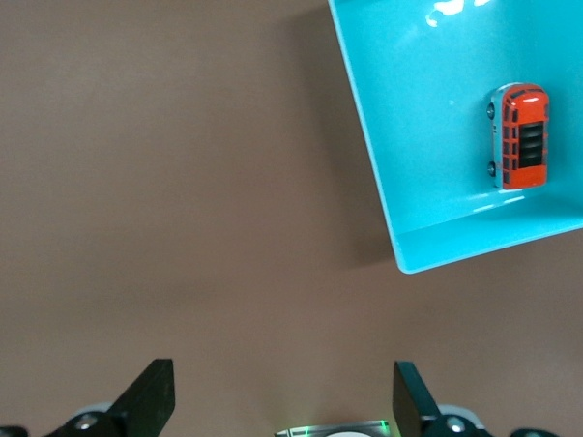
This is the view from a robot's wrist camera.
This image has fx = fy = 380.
how should u move the fingers to reach the blue box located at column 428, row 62 (side, height, depth)
Right by 15.5 cm; up by 23.2 cm; forward by 31.2 cm.
